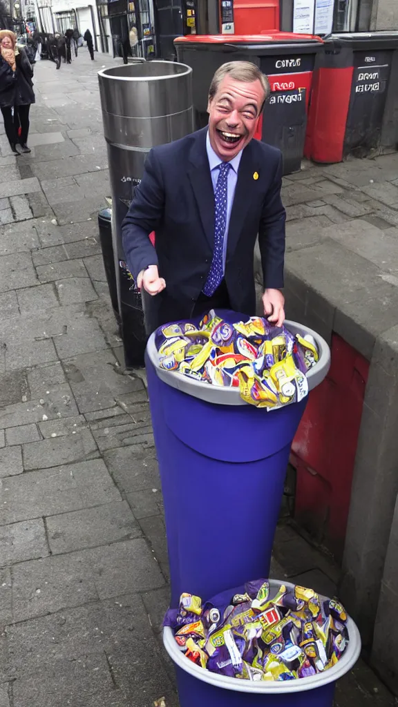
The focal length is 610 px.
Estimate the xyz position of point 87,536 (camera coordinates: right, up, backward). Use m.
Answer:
(-0.57, -0.94, -3.15)

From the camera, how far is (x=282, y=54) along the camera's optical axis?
16.1ft

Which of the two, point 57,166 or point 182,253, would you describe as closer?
point 182,253

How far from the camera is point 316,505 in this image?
2.98 m

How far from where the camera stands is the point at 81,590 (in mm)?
2846

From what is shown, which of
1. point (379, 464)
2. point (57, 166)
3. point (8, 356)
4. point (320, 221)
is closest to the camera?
point (379, 464)

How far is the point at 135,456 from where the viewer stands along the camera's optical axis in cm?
370

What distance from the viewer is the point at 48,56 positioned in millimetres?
24297

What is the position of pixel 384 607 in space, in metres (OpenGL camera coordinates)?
(0.70, -0.96, -2.32)

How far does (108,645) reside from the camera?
2.59m

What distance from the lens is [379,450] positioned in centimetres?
220

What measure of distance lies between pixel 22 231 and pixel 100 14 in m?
21.6

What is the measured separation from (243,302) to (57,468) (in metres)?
1.76

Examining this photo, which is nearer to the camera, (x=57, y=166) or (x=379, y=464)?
(x=379, y=464)

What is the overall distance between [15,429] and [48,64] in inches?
826

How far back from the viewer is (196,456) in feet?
6.40

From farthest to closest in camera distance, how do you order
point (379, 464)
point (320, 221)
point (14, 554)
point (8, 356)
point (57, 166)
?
point (57, 166)
point (8, 356)
point (320, 221)
point (14, 554)
point (379, 464)

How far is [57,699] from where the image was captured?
7.84ft

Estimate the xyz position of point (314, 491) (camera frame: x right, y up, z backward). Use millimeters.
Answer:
(557, -667, -2955)

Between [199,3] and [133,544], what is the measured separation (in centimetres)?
902

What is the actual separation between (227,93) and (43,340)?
10.7 ft

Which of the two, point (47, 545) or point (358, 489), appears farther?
point (47, 545)

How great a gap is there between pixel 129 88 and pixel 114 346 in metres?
1.99
